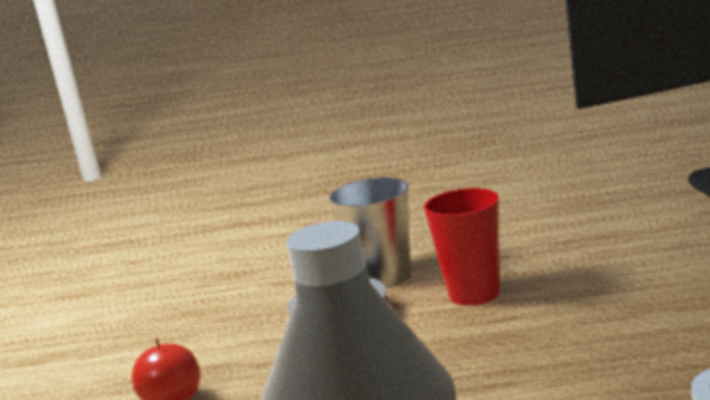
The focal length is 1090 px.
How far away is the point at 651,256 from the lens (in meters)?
1.111

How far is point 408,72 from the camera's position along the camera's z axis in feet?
6.784

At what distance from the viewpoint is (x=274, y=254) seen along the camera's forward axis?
1.300 metres

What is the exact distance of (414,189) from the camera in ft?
4.704

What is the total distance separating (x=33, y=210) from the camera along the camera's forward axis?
1628mm

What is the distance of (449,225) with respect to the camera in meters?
1.041

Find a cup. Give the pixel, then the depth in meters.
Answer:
(466, 243), 1.046 meters

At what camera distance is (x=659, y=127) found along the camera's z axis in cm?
150.4

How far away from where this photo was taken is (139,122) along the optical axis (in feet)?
6.681
